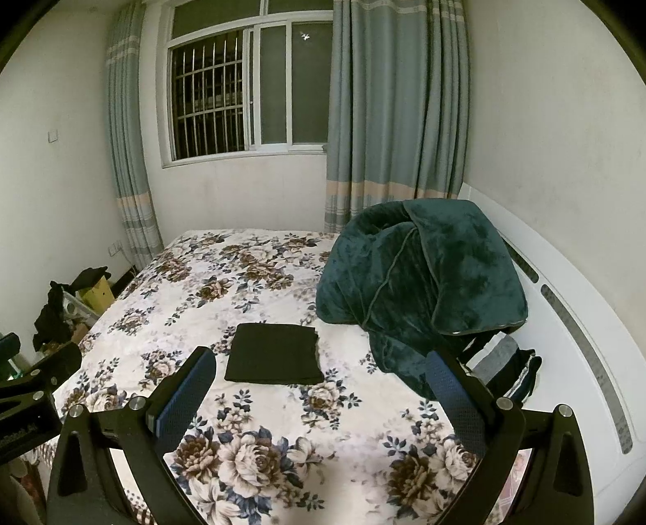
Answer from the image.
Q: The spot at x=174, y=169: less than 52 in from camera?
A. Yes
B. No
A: B
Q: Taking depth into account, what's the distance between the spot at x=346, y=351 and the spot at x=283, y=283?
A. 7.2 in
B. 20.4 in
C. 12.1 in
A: B
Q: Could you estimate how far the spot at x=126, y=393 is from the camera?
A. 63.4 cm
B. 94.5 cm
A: A
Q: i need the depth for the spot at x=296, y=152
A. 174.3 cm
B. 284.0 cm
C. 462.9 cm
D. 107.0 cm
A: A
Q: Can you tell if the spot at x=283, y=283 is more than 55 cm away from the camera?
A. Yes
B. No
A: A
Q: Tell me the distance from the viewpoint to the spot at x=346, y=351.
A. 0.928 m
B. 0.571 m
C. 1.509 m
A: A
